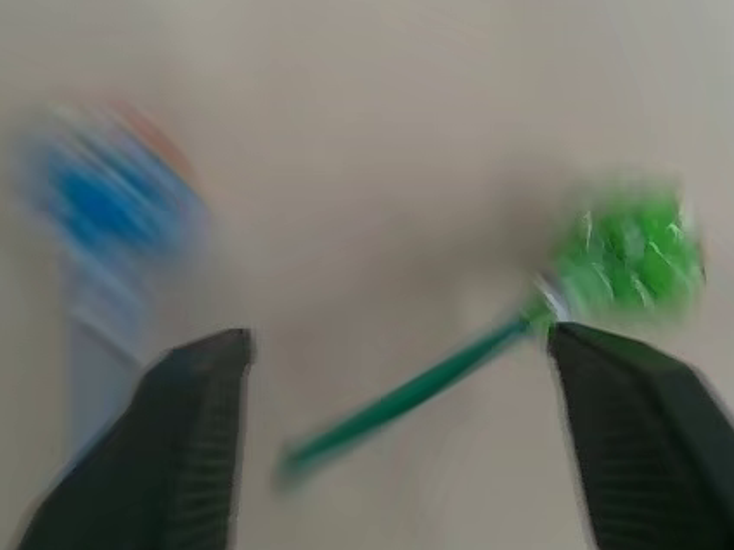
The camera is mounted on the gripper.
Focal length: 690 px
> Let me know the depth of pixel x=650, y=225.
11.6 cm, roughly.
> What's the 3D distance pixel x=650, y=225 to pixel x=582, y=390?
approx 4.0 cm
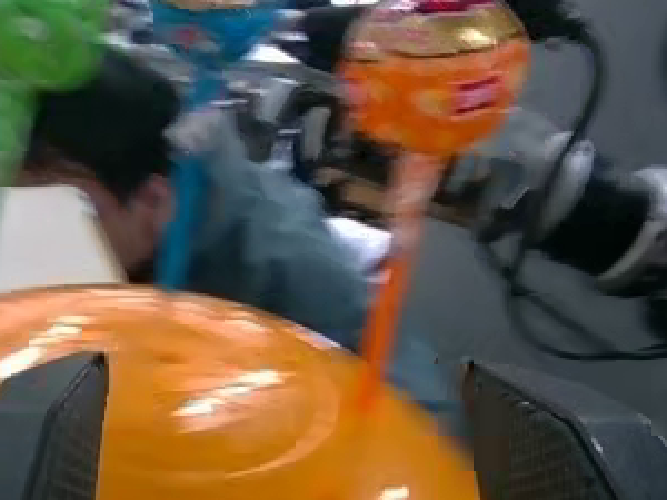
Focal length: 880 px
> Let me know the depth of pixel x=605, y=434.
7.8 cm, roughly.
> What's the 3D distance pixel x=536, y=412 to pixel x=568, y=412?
approx 0.4 cm
